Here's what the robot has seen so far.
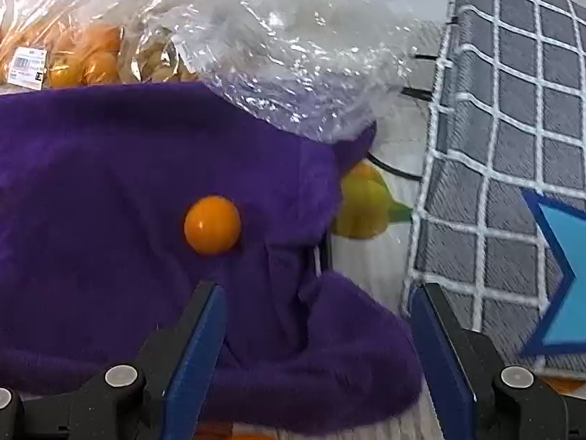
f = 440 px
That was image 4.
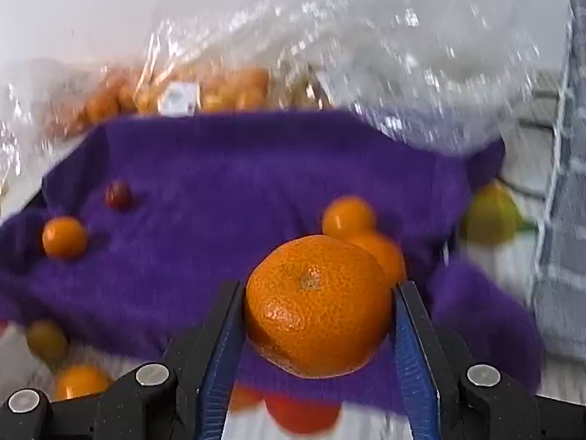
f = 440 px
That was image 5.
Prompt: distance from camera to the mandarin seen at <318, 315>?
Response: Around 10 cm

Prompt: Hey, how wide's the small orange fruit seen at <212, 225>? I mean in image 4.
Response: Around 3 cm

